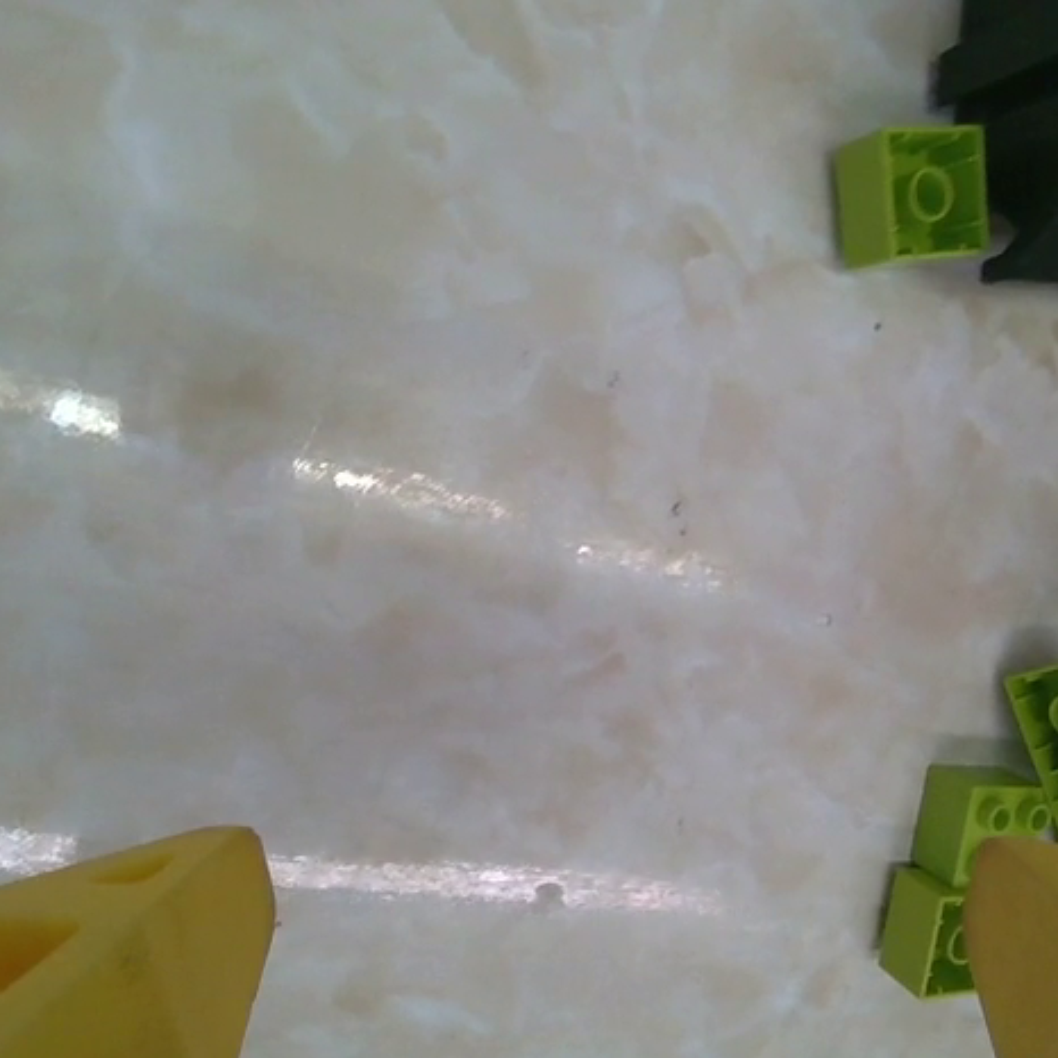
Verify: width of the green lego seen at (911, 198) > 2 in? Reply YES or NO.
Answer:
NO
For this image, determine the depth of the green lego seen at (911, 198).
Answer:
It's about 222 mm away.
